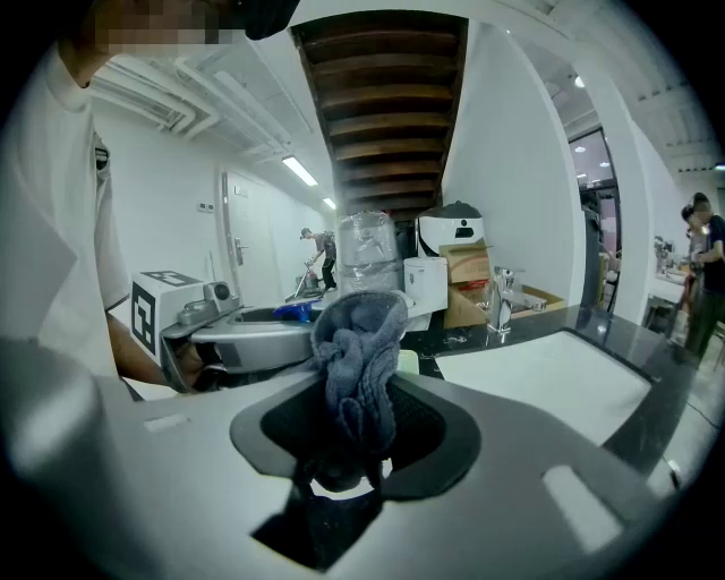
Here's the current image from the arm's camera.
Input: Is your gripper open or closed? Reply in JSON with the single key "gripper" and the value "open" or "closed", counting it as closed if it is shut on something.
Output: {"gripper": "closed"}
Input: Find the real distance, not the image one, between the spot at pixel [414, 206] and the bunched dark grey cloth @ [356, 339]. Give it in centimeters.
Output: 249.0 cm
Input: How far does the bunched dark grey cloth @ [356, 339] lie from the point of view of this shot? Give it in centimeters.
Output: 9.5 cm
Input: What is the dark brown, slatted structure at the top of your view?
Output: It is the underside of a wooden staircase.
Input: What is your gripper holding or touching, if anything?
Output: It is holding a bunched, blue-grey cloth.
